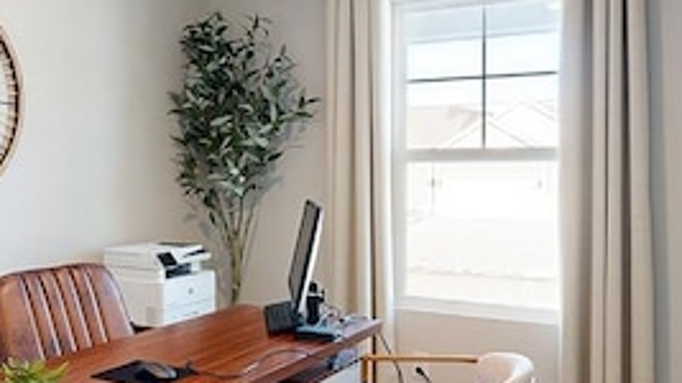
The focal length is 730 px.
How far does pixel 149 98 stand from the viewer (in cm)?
384

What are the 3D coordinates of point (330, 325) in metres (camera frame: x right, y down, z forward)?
(-0.04, 0.46, 2.52)

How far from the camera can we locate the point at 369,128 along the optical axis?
143 inches

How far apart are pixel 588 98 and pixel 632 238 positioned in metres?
0.63

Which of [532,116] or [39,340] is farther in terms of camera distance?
[532,116]

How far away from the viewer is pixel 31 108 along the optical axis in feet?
10.3

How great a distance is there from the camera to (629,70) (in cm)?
308

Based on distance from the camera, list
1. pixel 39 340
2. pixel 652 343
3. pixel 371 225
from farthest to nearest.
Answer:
pixel 371 225, pixel 652 343, pixel 39 340

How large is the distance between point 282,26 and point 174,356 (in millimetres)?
2353

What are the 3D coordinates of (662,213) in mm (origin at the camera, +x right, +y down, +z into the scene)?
(1353, 87, 3146)

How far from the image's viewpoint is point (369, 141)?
364 cm

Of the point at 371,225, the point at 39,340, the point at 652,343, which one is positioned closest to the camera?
the point at 39,340

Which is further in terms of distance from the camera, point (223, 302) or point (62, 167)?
point (223, 302)

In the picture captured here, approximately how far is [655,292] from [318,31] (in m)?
2.08

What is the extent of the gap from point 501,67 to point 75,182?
213 centimetres

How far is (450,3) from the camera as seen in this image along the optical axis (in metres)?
3.64

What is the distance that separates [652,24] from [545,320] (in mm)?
1392

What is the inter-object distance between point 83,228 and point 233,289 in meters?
0.99

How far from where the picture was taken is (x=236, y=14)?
416 cm

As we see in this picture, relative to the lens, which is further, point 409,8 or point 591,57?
point 409,8

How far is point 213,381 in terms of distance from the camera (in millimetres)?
1888

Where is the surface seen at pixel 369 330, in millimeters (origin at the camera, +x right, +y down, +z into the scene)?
(94, 480, 2559)

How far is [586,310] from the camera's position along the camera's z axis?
3228mm
